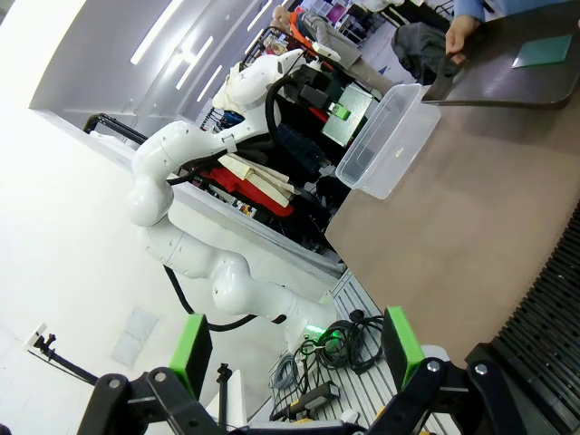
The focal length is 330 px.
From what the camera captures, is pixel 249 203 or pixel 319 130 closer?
pixel 319 130

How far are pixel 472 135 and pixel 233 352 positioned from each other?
208.8cm

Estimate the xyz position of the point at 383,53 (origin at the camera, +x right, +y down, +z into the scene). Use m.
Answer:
(1.471, -2.722, 4.549)

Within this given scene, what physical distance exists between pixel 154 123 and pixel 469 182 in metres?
5.274

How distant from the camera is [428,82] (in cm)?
195.6

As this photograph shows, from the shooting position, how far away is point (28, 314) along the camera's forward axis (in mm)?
1883

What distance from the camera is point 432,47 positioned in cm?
170.0

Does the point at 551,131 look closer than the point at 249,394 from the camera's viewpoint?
Yes

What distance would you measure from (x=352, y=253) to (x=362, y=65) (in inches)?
110.72

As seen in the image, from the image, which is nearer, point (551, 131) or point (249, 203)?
point (551, 131)

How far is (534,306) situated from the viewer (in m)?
0.322

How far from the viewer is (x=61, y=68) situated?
1.638 m

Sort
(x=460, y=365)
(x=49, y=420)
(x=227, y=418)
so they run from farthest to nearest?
(x=49, y=420) > (x=227, y=418) > (x=460, y=365)

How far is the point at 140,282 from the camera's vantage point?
1.982 m

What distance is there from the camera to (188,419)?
8.2 cm

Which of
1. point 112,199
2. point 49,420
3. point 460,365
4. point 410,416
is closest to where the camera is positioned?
point 410,416

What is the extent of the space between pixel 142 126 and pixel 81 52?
2674 millimetres

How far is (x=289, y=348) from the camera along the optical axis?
97.6 cm

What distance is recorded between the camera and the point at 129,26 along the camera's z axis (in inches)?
86.28

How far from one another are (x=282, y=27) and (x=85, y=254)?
2.833m

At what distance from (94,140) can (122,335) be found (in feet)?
4.514

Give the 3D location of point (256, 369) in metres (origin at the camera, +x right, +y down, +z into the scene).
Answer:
(-0.252, 1.072, 2.267)

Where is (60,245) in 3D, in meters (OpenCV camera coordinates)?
(-1.535, 0.134, 1.801)
